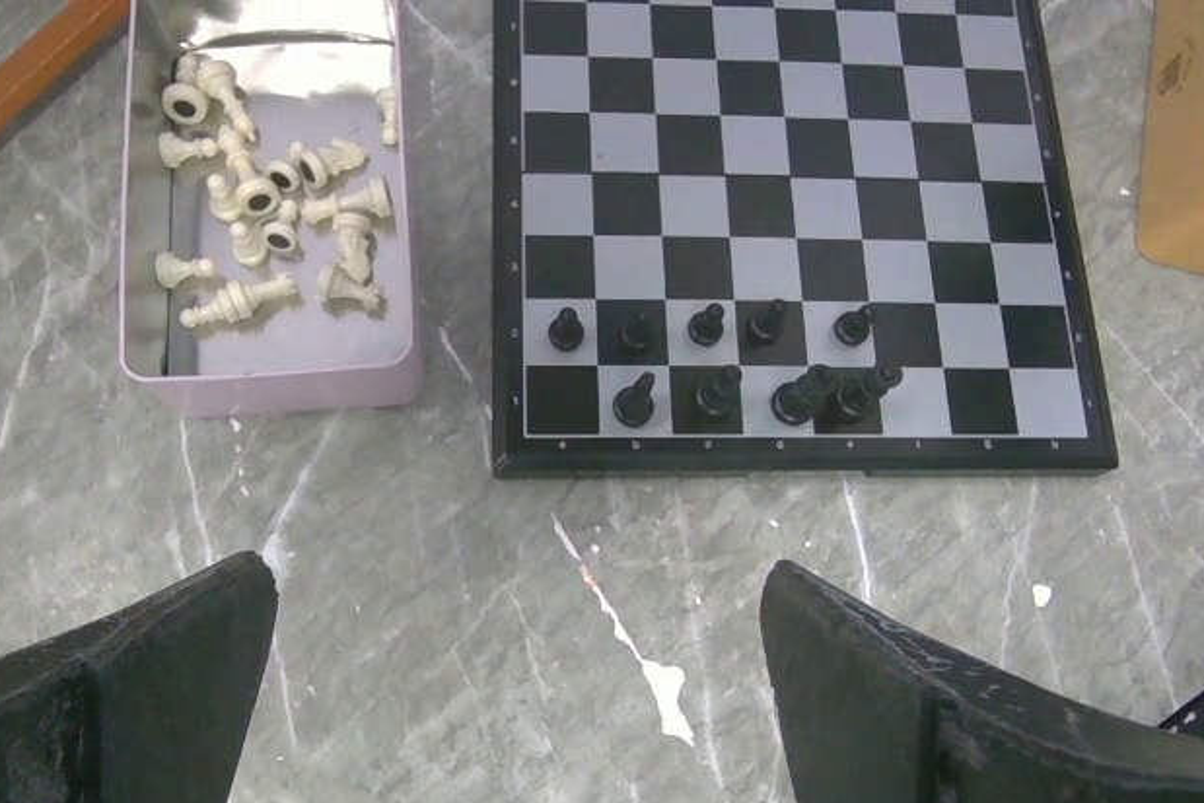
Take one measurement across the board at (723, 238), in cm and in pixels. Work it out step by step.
Real span: about 27.7 cm
Opposite edges: (496, 238), (1076, 238)
Span in the image = 1076 - 496 = 580 px
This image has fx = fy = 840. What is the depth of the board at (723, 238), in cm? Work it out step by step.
Depth = focal length * real span / span in the image = 840 * 27.7 / 580 = 40.1 cm
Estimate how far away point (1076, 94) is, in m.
0.437
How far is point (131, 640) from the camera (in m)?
0.100
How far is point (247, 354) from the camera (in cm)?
38.1
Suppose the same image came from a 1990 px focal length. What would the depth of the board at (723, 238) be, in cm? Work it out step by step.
Depth = focal length * real span / span in the image = 1990 * 27.7 / 580 = 95.0 cm
